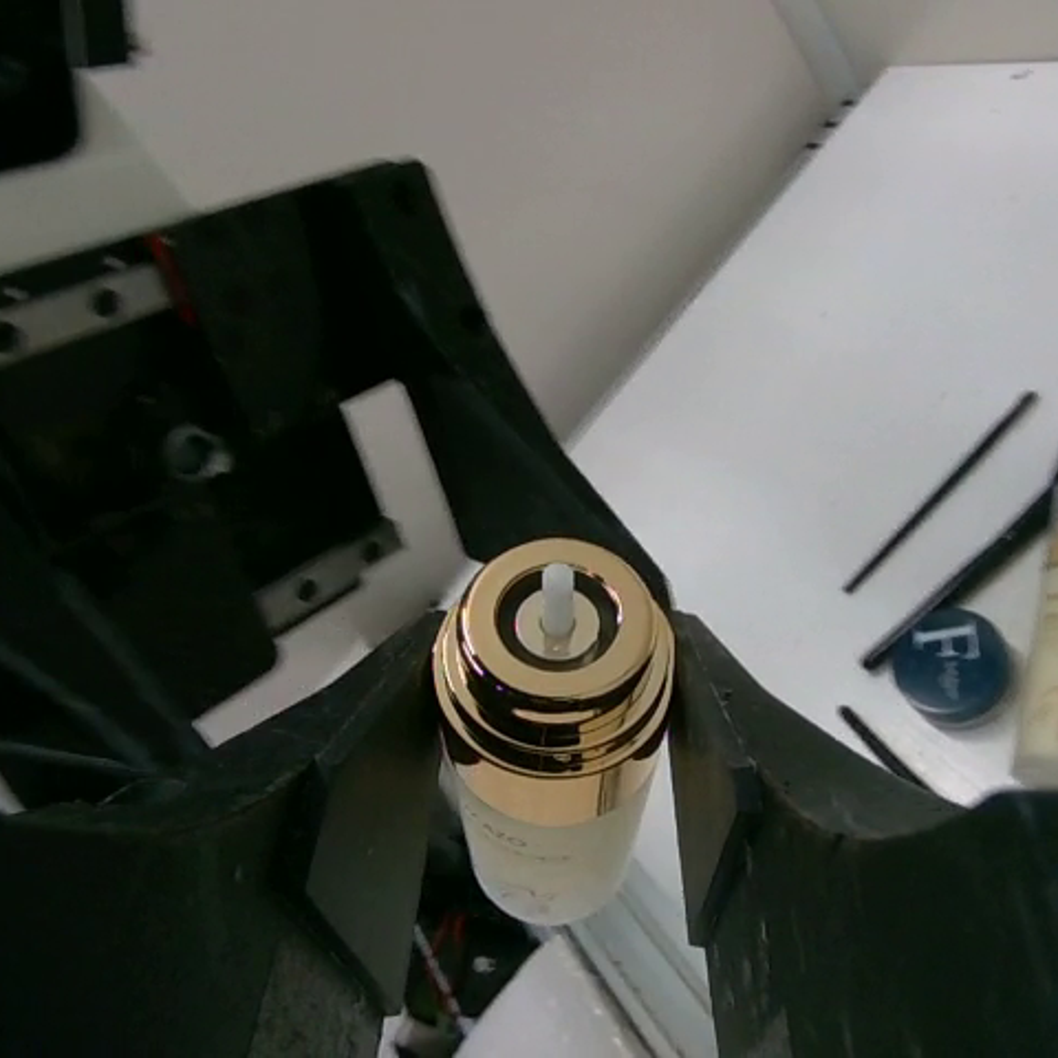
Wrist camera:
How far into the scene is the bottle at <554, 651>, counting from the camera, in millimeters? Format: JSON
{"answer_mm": 116}
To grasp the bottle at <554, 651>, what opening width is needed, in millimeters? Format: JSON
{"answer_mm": 31}
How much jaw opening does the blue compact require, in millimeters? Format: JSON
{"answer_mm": 61}
